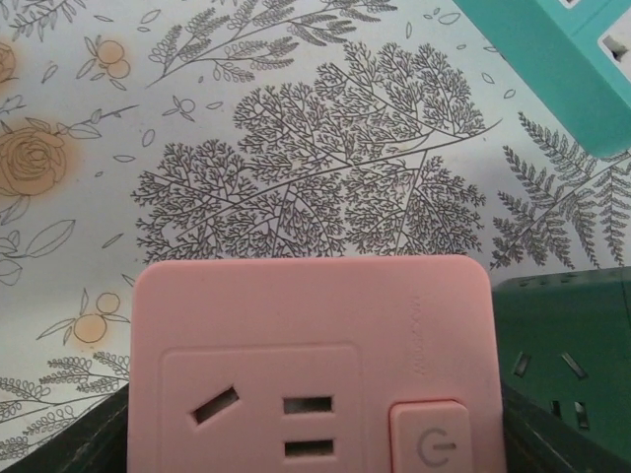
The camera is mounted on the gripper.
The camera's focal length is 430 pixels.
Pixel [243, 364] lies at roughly 0.065 metres from the camera.
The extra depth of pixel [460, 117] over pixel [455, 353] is 0.120 metres.
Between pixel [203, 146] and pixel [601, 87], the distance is 0.160 metres.
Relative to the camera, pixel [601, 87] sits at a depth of 0.170 metres.
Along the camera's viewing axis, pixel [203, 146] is 0.169 metres out.
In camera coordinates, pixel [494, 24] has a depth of 0.187 metres.
